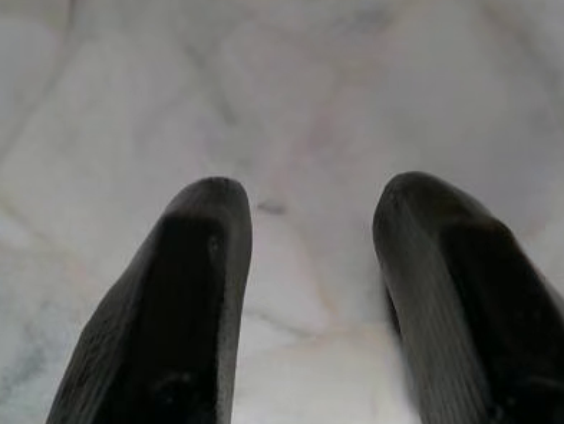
[request] Of the spot at (408, 314) and the spot at (52, 134), which one is farther from the camera?
[reply] My answer is the spot at (52, 134).
[request] Between the spot at (227, 72) and the spot at (52, 134), what's the distance?
[reply] My estimate is 10.0 inches.
[request] Tell me how far it is between the spot at (408, 314) and the spot at (6, 56).
[reply] Best guess: 33.4 inches.
[request] The spot at (35, 86) and the spot at (372, 404): which of them is farther from the lens?
[reply] The spot at (35, 86) lies farther out.
[request] Depth estimate for the spot at (98, 45), please.
[reply] Depth: 30.5 inches.
[request] So how far away from us is the spot at (227, 72) in this picture?
[reply] Somewhere near 28.5 inches.
